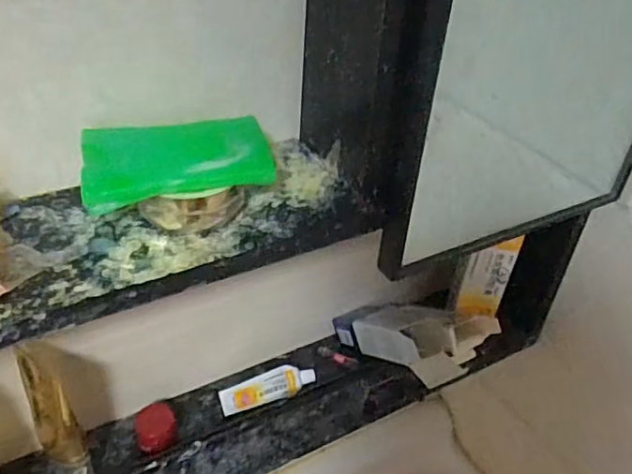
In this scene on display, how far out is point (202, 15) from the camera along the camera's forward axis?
37.9cm

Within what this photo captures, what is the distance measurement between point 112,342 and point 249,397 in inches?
5.20

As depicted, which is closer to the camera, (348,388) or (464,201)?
(348,388)

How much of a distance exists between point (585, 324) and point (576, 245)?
8.4 cm

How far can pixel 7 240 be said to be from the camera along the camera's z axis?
0.33 meters

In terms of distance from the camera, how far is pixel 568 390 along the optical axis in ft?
2.08

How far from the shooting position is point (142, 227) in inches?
13.89

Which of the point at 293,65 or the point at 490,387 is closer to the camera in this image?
the point at 293,65

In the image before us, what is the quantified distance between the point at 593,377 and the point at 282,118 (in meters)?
0.41

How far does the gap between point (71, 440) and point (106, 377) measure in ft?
0.25

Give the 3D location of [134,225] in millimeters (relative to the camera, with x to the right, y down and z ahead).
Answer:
(-108, -7, 354)

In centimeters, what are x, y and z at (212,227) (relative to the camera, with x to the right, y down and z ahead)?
(-6.1, -0.6, 35.1)

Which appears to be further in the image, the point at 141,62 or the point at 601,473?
the point at 601,473

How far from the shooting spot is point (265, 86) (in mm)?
421

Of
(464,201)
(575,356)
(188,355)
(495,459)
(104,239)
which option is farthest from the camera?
(495,459)

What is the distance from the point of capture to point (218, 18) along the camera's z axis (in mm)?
385

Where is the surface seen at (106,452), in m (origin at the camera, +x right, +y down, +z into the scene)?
(-0.172, 0.178, 0.488)

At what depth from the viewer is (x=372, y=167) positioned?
0.37 meters

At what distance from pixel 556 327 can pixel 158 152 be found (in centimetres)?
47.1

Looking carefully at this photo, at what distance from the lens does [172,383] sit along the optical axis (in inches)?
21.09

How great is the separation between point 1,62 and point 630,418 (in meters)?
0.60

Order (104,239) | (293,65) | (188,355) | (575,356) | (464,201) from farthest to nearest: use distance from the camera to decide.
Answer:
1. (464,201)
2. (575,356)
3. (188,355)
4. (293,65)
5. (104,239)

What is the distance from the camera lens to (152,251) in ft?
1.10
